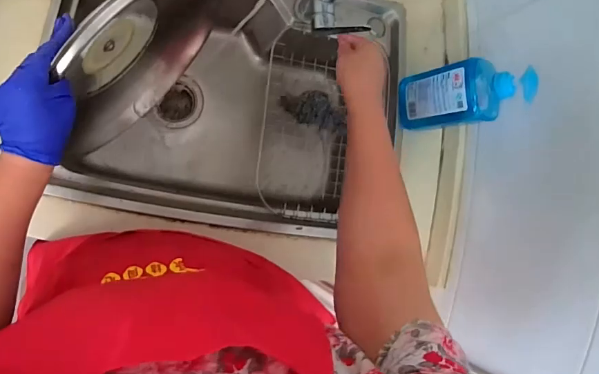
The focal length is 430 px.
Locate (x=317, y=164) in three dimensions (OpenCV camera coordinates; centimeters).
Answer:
(3.7, -4.6, 87.4)

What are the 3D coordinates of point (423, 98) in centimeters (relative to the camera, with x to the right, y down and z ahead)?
(20.8, -13.4, 67.0)

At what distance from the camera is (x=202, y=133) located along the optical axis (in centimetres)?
83.4

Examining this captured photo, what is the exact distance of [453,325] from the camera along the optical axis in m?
0.683

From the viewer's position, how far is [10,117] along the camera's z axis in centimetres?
30.9

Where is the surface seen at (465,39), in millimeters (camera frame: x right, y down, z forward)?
(327, -255, 731)

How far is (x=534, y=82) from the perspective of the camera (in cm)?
51.5

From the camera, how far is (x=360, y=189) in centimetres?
47.7

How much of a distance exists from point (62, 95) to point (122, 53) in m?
0.203

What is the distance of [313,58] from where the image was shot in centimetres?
76.0

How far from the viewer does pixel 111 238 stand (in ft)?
1.551

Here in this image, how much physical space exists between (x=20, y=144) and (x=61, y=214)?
262mm

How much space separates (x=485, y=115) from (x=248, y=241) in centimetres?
40.3

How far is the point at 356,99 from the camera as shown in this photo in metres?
0.499

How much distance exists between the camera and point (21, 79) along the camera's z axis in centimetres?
30.5
